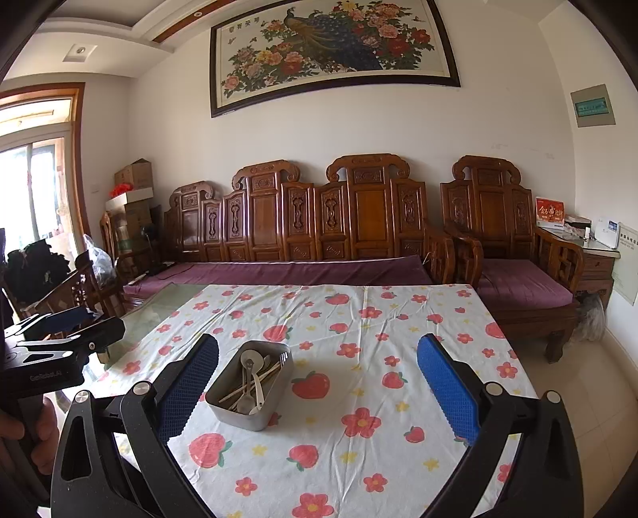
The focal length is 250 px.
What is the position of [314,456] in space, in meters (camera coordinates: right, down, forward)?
(-0.004, 0.303, 0.312)

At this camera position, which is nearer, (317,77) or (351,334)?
(351,334)

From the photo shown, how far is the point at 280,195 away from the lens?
1578 millimetres

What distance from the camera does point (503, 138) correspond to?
110.3 centimetres

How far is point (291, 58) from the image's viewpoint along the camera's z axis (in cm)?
124.5

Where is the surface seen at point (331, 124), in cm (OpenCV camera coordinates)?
(8.8, -94.0, 139.7)

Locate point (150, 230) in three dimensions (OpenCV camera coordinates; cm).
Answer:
(-135.9, -31.7, 165.5)

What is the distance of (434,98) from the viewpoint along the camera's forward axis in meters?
1.16

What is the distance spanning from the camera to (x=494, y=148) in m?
1.15

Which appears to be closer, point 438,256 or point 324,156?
point 438,256

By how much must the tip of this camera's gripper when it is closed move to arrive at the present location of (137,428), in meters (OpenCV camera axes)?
(-0.055, 0.011, -0.082)

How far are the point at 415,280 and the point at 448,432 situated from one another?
0.87 m

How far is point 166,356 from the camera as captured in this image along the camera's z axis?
0.57 m

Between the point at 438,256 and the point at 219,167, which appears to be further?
the point at 219,167

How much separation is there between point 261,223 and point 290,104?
86.8 centimetres

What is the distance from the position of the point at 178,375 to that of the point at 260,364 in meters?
0.48

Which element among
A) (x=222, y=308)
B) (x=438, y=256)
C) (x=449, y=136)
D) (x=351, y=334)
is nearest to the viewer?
(x=351, y=334)

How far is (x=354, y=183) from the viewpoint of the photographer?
4.748 feet

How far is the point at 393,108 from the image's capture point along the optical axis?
1263 millimetres

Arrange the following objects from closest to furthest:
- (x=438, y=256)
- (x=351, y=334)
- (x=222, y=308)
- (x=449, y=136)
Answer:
1. (x=351, y=334)
2. (x=222, y=308)
3. (x=438, y=256)
4. (x=449, y=136)

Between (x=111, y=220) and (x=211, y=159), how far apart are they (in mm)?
1006

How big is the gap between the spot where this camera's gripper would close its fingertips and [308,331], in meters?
0.55

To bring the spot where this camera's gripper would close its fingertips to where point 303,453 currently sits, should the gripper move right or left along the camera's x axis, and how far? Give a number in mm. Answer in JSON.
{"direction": "left", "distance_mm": 25}

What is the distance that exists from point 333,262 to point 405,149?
0.85m

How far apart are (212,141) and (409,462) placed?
2103 millimetres

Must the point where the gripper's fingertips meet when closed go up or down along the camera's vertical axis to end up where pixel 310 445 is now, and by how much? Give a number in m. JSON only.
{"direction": "down", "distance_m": 0.259}

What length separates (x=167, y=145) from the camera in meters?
1.71
